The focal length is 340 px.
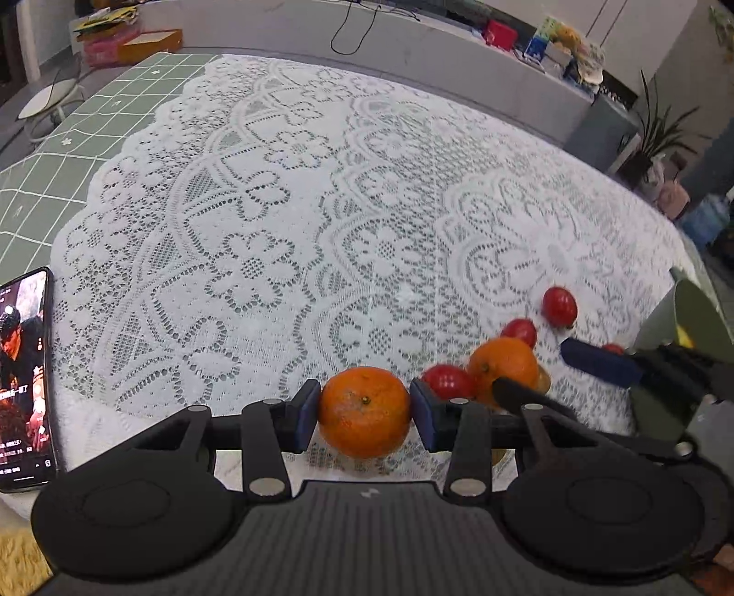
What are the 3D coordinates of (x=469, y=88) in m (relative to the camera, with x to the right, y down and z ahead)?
(0.480, -1.035, 1.336)

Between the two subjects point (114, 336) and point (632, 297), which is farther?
point (632, 297)

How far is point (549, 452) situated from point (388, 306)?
6.67 inches

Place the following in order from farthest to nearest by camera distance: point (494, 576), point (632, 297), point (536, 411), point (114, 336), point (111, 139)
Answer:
point (632, 297) → point (111, 139) → point (114, 336) → point (536, 411) → point (494, 576)

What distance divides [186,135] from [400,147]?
220 millimetres

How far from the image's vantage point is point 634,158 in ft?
4.597

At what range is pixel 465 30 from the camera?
123.4 cm

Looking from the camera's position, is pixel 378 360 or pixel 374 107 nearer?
pixel 378 360

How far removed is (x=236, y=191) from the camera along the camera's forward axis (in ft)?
0.821

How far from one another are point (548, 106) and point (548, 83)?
12.9cm

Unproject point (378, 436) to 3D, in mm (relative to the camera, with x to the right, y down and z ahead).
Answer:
(4, 51, 128)

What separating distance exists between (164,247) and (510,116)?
1726 mm

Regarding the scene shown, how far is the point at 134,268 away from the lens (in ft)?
0.653

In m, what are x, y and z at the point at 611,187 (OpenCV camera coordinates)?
(0.413, -0.202, 0.449)

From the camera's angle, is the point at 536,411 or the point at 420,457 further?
the point at 420,457

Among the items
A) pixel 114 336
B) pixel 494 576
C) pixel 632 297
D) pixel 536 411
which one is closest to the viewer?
pixel 494 576

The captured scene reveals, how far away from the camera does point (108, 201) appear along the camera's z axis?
0.718 feet

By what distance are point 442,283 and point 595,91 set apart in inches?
73.50

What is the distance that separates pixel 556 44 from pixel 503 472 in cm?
188.8

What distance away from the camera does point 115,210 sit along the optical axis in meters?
0.216

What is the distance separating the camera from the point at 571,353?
174 millimetres

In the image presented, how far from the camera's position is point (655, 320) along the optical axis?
22.1 cm

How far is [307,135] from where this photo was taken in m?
0.306
